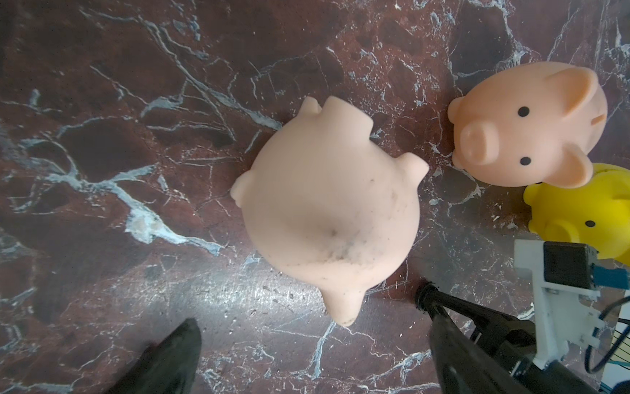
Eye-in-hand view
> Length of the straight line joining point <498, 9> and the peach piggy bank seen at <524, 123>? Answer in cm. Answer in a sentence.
I get 17.5 centimetres.
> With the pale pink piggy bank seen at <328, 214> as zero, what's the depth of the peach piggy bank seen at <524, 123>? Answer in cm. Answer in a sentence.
It's 7.0 centimetres farther away.
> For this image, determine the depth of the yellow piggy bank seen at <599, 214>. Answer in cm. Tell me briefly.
Approximately 26.7 centimetres.
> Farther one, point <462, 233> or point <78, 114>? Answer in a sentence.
Point <462, 233>, it's more distant.
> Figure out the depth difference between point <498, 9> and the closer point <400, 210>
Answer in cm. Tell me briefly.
By about 14.4 centimetres.
